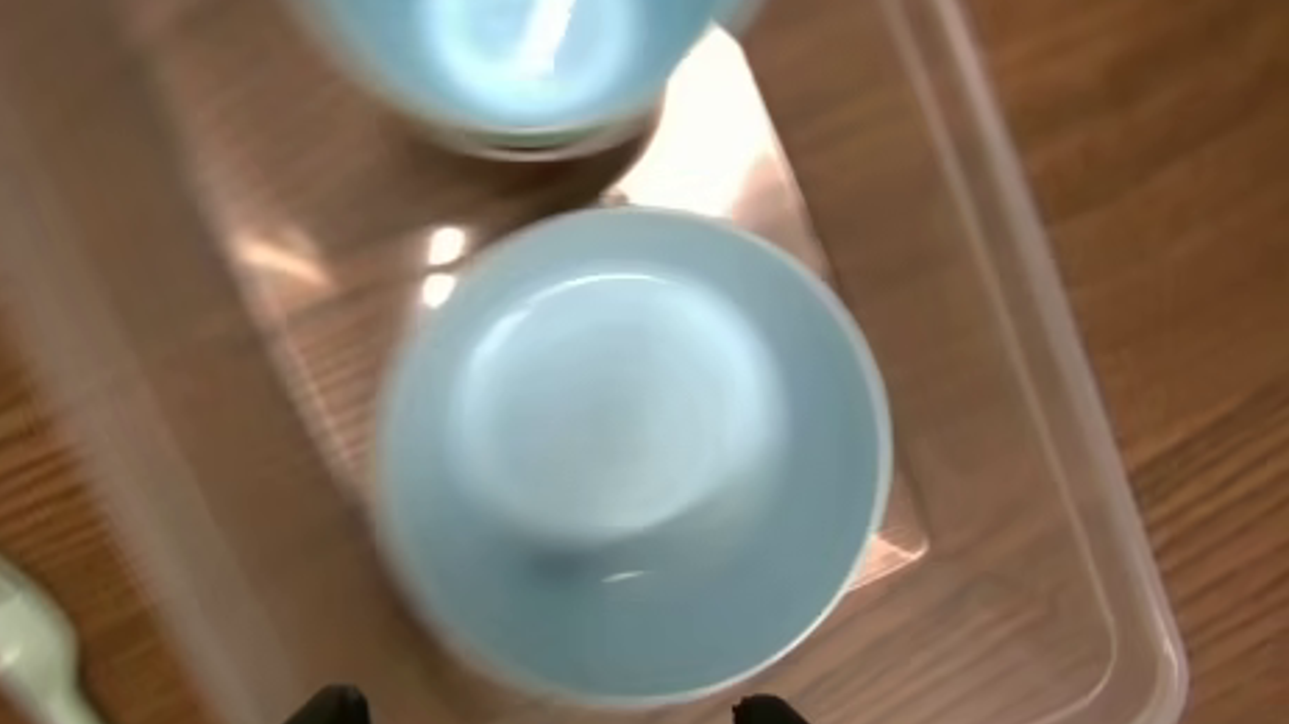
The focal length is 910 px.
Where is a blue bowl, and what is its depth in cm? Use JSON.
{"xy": [638, 444], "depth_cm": 25.2}
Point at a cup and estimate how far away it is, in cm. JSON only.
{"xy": [513, 15], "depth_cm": 21.6}
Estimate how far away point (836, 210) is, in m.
0.265
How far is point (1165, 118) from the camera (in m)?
0.261
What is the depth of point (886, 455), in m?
0.209
